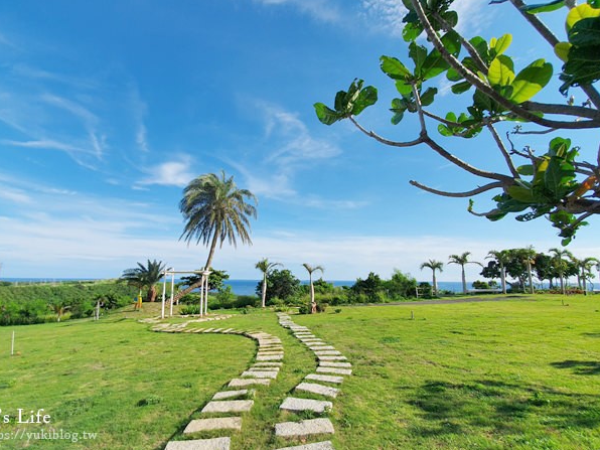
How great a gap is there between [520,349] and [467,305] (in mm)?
14873

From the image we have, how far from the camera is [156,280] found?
24130 millimetres

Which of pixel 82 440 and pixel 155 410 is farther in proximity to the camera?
pixel 155 410

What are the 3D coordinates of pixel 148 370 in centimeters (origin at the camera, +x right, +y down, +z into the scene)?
(-296, 284, 579)

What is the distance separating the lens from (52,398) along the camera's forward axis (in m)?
4.36

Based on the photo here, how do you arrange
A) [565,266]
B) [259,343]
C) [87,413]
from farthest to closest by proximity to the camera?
[565,266], [259,343], [87,413]

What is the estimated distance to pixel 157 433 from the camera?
323 cm

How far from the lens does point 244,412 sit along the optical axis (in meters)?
3.63

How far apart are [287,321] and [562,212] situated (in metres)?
12.1

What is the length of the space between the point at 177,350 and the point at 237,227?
15091 mm

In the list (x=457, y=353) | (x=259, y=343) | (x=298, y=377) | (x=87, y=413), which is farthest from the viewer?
(x=259, y=343)

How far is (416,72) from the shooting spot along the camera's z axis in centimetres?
169

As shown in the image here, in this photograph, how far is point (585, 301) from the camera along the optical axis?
22.0m

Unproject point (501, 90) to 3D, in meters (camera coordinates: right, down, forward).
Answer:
(0.91, -0.61, 1.40)

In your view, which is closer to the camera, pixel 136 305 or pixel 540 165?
pixel 540 165

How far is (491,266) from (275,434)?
51.5 metres

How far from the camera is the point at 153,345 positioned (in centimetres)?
848

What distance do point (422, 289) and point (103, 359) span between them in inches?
1216

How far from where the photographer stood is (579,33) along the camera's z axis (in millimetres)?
1116

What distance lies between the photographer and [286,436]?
305 cm

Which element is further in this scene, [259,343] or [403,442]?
[259,343]

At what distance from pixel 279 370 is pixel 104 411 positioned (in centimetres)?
267

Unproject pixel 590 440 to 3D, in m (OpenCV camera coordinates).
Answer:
(2.73, 2.03, 2.94)
